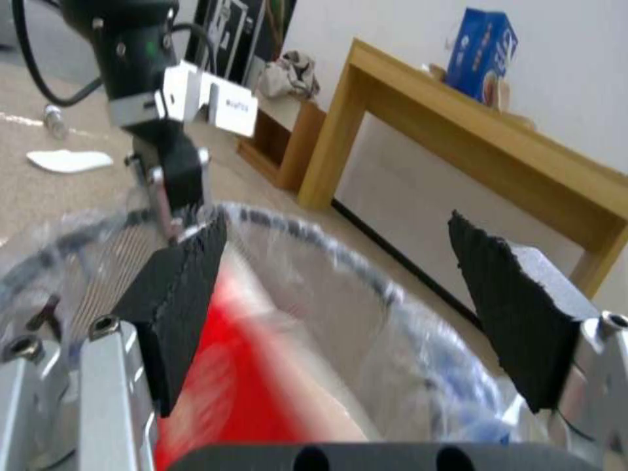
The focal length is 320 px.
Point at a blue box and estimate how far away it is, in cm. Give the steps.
Pixel: (483, 53)
Edges: (454, 45), (508, 63)
Size in pixels = sqrt((508 - 454)^2 + (63 - 45)^2) = 57 px
Real size: about 22.5 cm
Depth = focal length * real size / size in pixels = 320 * 22.5 / 57 = 126.3 cm
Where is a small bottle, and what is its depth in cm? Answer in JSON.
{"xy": [53, 118], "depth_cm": 104.1}
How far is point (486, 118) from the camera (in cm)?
112.4
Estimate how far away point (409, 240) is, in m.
1.696
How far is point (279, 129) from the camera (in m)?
1.942
